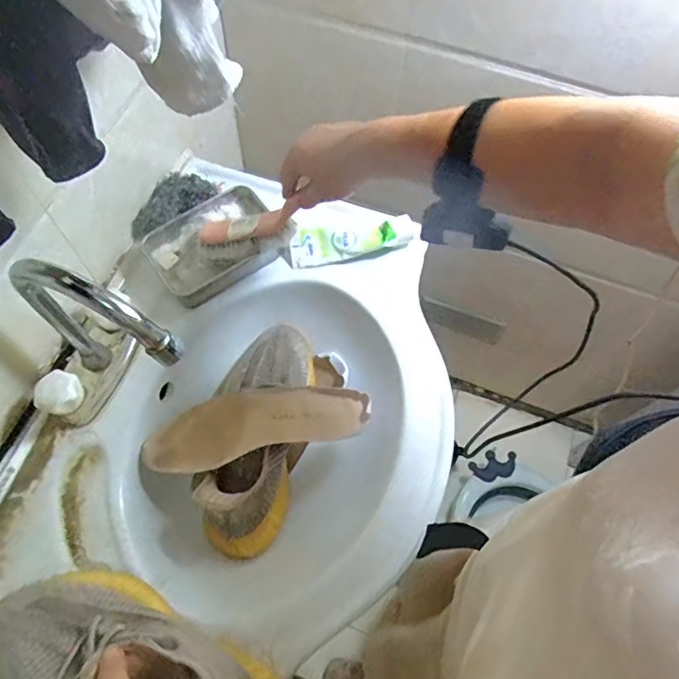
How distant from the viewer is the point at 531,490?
1170 mm

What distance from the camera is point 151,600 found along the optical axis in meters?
0.470

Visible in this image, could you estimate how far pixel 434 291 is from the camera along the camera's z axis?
1.040m

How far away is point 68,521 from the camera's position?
1.704ft

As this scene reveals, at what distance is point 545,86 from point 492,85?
58 millimetres

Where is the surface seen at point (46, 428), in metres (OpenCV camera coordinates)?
(-0.302, 0.092, 0.553)

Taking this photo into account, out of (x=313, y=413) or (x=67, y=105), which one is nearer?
(x=67, y=105)

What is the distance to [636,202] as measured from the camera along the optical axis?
0.320 m

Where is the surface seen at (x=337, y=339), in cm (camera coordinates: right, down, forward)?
(-0.2, 0.0, 65.3)

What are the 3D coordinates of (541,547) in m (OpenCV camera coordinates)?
(0.105, 0.109, 0.280)

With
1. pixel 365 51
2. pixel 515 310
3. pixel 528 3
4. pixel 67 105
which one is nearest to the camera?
pixel 67 105

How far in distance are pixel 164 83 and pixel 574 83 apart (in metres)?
0.449

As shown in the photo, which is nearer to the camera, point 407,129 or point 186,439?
point 407,129

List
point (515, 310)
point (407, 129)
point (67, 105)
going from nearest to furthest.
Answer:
point (67, 105) → point (407, 129) → point (515, 310)

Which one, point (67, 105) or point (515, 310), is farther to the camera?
point (515, 310)

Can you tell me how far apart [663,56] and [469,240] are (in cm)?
33.3

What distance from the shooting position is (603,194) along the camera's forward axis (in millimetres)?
329

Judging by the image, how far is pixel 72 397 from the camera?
0.519m

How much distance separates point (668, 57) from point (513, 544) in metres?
0.526

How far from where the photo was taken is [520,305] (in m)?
1.012

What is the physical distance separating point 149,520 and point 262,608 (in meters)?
0.147

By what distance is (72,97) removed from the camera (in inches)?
12.04

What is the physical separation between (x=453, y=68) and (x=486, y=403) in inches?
35.81
